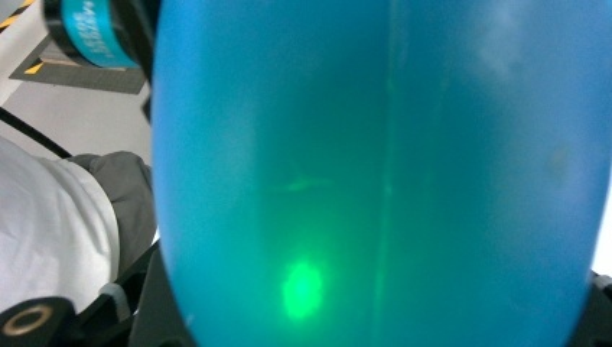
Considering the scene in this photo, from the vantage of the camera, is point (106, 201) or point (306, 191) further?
point (106, 201)

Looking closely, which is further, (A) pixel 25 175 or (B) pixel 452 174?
(A) pixel 25 175

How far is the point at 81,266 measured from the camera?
0.996 ft

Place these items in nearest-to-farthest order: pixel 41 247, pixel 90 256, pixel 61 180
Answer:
pixel 41 247 → pixel 90 256 → pixel 61 180

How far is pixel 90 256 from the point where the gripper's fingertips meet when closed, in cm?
31.0

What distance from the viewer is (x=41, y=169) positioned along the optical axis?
31.6 centimetres

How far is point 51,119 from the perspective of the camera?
123.5cm

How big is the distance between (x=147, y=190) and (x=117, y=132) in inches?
39.85

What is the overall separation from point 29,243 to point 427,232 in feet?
1.18

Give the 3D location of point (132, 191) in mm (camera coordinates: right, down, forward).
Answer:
(-197, 21, 355)

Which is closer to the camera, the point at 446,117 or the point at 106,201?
the point at 446,117

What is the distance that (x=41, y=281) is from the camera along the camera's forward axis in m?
0.28

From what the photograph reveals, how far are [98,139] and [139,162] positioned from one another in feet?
3.22

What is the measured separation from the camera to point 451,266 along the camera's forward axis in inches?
1.80

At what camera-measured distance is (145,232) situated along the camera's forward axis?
0.35 meters

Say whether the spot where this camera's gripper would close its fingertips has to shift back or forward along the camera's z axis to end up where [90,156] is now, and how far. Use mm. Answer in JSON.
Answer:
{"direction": "forward", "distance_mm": 267}

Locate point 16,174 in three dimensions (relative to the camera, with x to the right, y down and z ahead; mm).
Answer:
(-273, 1, 295)

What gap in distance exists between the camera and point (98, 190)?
0.35 m

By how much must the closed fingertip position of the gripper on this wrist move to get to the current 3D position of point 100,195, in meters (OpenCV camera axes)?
(-0.234, 0.019, 0.230)

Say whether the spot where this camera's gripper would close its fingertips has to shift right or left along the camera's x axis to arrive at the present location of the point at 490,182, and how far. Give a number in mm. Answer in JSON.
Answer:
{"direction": "right", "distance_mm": 17}

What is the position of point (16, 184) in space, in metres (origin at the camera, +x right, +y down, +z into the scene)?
(-0.269, 0.011, 0.290)

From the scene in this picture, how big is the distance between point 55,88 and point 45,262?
1.40m

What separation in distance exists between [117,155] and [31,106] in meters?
1.30

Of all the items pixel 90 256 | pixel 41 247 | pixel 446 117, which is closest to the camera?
pixel 446 117

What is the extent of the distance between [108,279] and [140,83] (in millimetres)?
1239

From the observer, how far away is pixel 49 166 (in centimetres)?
34.0

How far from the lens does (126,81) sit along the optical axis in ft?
4.38
